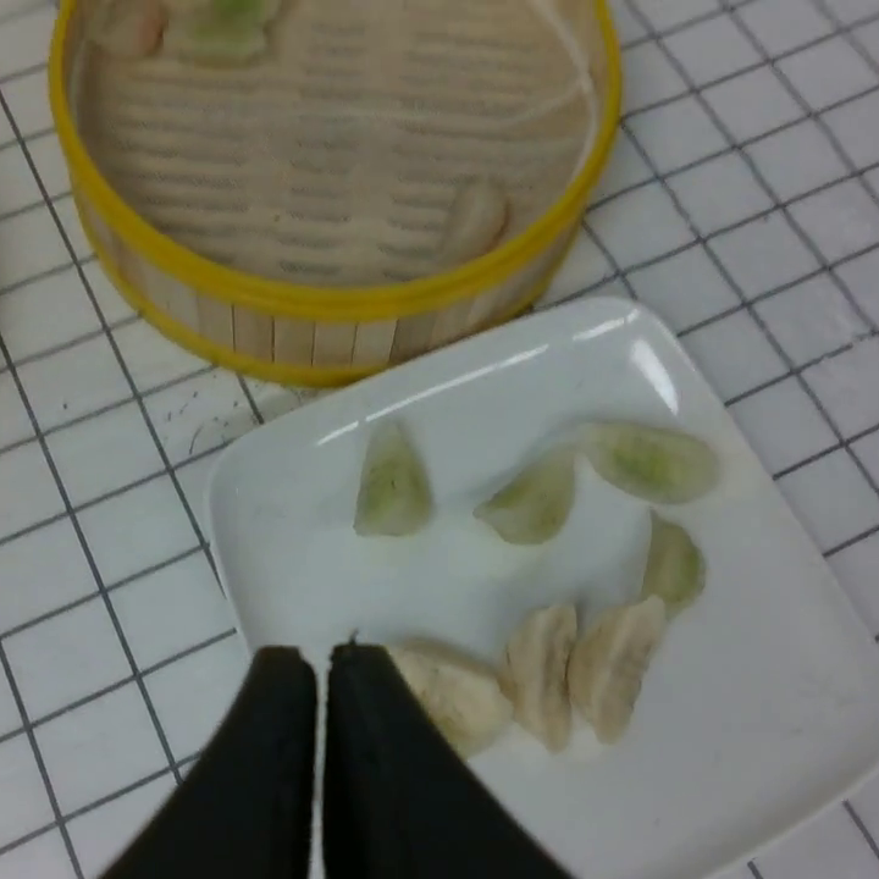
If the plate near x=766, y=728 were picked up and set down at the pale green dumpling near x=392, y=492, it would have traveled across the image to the left.
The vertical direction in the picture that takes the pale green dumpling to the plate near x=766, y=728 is down.
